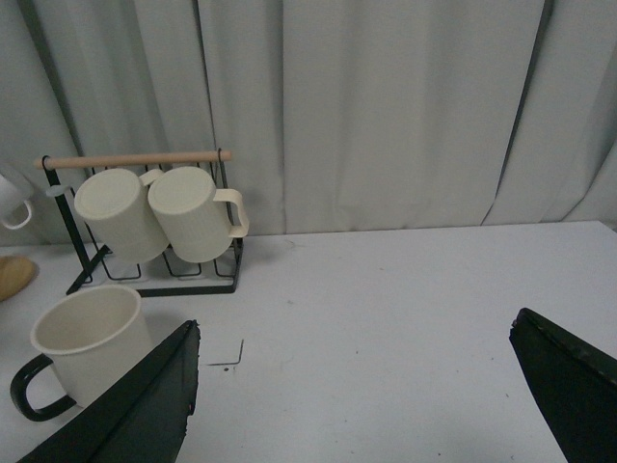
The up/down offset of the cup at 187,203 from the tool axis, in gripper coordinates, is 11.0 cm down.
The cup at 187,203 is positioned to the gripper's left.
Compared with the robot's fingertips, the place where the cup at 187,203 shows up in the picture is higher.
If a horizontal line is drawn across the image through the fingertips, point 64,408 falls below it.
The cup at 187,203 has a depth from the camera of 42.3 cm.
